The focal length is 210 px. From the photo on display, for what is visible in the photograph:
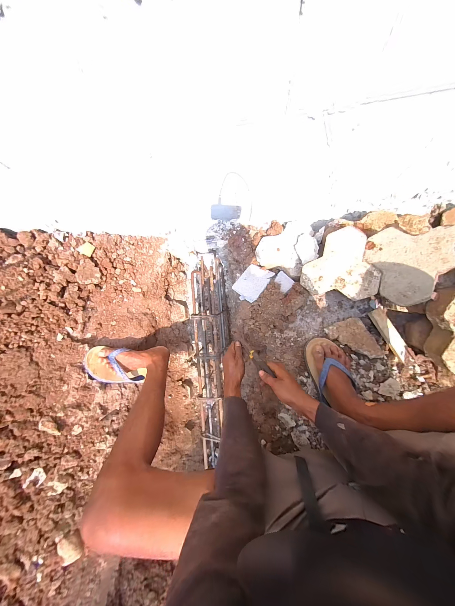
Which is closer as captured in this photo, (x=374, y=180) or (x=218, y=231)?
(x=374, y=180)

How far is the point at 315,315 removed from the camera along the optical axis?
2.191ft

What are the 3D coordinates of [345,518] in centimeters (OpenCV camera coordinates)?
(18.9, 34.7, 33.7)

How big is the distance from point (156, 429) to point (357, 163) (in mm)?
841

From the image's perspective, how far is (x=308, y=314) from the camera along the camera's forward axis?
0.672 meters

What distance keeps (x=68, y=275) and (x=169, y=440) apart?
72.1 centimetres

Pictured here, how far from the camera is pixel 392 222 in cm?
61.1

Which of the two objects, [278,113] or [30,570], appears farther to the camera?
[30,570]

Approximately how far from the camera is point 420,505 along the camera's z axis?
296 millimetres

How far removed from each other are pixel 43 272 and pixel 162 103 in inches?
25.36

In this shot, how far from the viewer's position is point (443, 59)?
33.3 cm

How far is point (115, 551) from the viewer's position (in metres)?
0.321

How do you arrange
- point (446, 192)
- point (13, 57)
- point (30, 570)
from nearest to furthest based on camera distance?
point (13, 57) < point (30, 570) < point (446, 192)

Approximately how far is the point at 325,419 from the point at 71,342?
0.766 meters

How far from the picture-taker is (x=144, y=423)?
497mm

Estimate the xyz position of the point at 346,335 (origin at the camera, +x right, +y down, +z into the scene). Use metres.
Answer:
(0.346, 0.094, 0.617)

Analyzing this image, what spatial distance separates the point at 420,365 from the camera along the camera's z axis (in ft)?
1.877

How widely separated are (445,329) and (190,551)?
670 millimetres

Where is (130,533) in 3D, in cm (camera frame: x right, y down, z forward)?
(-15.8, 37.2, 33.6)

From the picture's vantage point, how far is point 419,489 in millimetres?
301

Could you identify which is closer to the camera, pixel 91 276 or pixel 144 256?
pixel 91 276

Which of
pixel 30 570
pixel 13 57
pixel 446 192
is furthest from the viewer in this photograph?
pixel 446 192

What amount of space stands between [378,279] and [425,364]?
270 millimetres
